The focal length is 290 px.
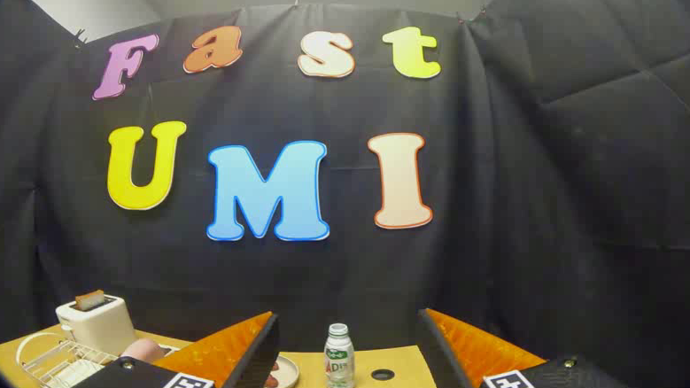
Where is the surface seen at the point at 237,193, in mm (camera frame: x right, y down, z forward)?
(-281, -2, 725)

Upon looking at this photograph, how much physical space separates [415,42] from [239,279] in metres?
0.998

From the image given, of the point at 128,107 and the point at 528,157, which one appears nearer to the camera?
the point at 528,157

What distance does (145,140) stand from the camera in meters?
0.718

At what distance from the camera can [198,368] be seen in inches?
3.04

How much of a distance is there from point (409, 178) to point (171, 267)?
2.350ft

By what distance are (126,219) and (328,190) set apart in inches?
24.31

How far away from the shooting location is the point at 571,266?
0.467 meters

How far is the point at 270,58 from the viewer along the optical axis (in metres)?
0.792

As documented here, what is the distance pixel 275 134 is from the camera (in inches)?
29.83

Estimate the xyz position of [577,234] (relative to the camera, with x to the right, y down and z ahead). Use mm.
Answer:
(497, 96, 468)

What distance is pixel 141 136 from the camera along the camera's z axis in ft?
2.352

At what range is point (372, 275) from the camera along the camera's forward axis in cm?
72.0

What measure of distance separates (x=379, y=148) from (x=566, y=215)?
0.513 metres

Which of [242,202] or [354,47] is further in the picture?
[354,47]

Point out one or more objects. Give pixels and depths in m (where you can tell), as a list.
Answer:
- plate [281, 376]: 0.513 m
- white wire dish rack [57, 366]
- white toaster [96, 322]
- small bottle [339, 358]: 0.445 m

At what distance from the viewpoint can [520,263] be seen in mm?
629

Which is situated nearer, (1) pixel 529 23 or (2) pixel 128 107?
(1) pixel 529 23
